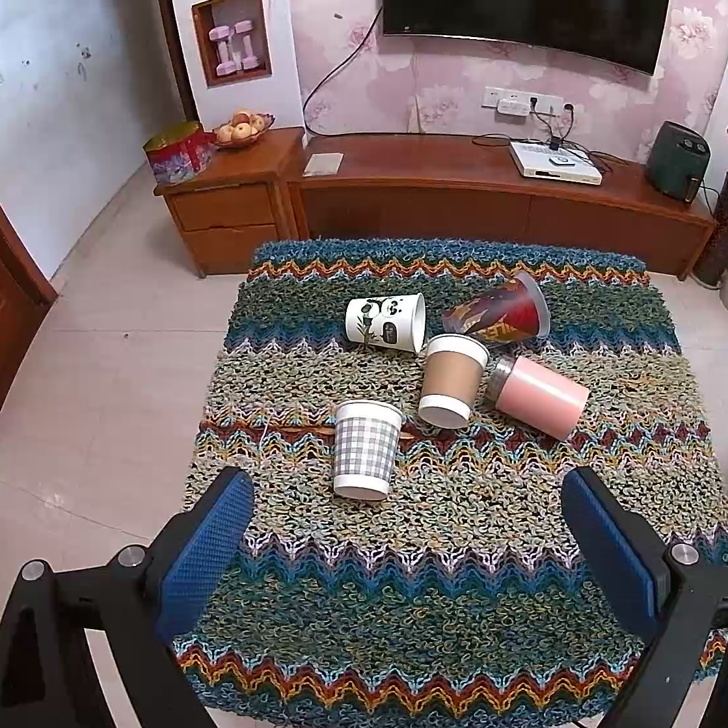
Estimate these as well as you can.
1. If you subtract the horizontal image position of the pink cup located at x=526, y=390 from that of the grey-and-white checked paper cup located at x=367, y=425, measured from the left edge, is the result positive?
No
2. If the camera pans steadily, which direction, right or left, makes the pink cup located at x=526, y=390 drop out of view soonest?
Left
